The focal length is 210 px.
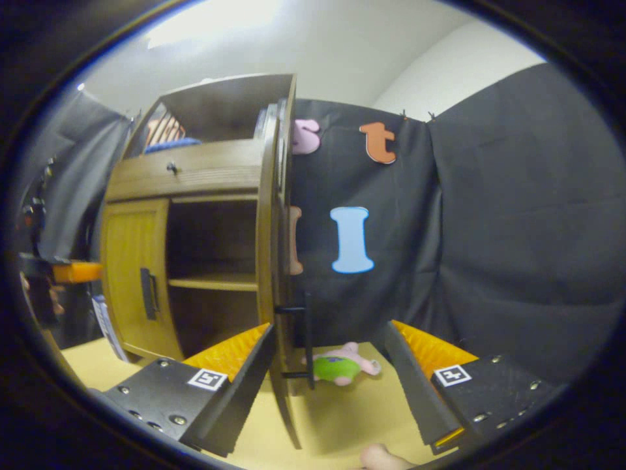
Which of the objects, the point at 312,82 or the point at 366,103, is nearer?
the point at 312,82

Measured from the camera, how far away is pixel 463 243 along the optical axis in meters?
0.734

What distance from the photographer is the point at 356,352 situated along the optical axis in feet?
2.078

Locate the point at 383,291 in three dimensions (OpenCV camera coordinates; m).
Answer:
(0.301, 0.277, 0.838)

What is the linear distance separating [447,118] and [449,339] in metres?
1.368

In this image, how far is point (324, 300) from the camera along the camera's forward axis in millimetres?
828

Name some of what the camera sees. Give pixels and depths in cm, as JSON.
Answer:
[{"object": "plush toy", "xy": [340, 367], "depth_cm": 48.2}]

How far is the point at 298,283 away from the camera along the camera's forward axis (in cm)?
82.8

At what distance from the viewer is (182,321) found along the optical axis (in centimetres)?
45.9

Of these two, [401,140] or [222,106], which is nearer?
[222,106]

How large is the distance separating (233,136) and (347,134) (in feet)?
1.824

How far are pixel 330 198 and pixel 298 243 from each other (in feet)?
0.850

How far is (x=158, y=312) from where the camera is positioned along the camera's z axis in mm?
380

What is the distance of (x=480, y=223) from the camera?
25.93 inches

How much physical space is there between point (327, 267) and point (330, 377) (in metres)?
0.486

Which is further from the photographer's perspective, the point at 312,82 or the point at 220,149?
the point at 312,82

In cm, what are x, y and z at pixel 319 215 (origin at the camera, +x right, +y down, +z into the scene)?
(2.8, -9.4, 86.5)

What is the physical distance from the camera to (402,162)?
944 mm
